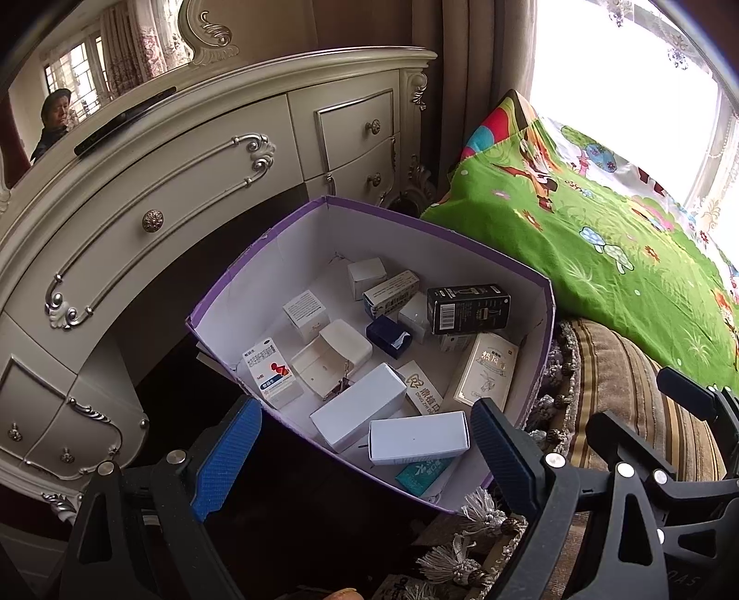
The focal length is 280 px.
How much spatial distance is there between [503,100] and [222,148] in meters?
0.458

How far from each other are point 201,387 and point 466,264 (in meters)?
0.824

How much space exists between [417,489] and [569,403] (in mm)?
156

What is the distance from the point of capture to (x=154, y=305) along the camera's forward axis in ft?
2.089

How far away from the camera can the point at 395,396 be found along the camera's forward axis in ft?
0.802

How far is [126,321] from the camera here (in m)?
0.582

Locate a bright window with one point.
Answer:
(624,93)

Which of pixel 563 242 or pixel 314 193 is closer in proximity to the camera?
pixel 563 242

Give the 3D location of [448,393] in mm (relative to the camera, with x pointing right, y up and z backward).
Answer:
(86, -76, -277)

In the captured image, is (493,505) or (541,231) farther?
(541,231)

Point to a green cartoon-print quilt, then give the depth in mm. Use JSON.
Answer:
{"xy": [578, 240], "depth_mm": 284}

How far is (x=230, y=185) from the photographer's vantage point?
0.314 metres

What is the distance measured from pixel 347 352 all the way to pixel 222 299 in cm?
14.9

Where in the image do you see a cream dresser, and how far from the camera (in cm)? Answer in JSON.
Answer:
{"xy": [194, 185], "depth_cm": 27.3}

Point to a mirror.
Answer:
[93, 69]

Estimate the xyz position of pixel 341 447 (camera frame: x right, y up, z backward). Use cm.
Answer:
(-2.1, -11.7, -24.2)

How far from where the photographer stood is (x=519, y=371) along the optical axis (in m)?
0.256

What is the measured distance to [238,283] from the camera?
0.294 m

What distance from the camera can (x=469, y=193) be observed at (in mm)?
297

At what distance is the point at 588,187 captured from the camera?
1.297 feet

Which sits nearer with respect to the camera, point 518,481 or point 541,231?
point 518,481
